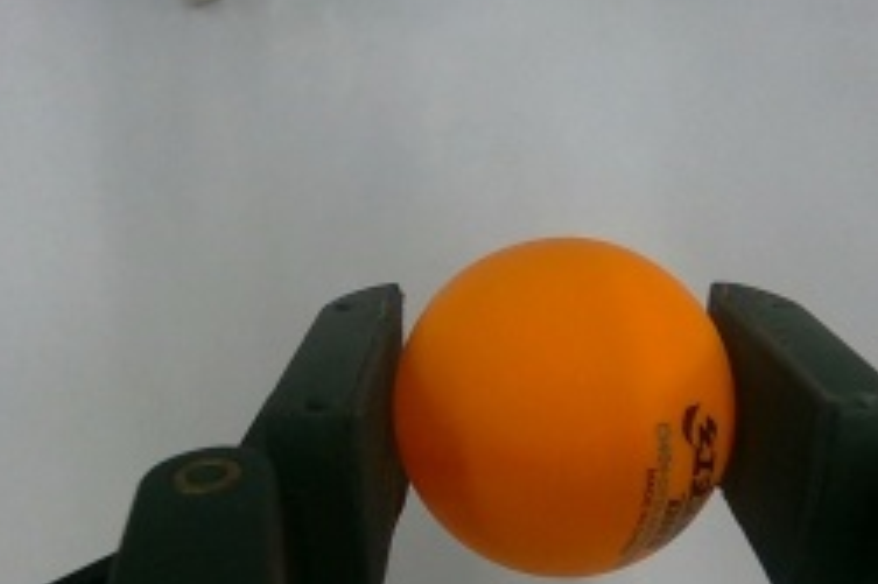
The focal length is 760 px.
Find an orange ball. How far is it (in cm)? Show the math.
Pixel: (561, 379)
Endpoints: (564, 239), (564, 575)
Apparent span = 575 - 239 = 336 px
Actual span: about 4.1 cm
Depth = focal length * actual span / apparent span = 760 * 4.1 / 336 = 9.3 cm
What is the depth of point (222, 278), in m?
0.205
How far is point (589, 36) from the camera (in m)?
0.206
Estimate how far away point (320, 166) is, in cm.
20.7
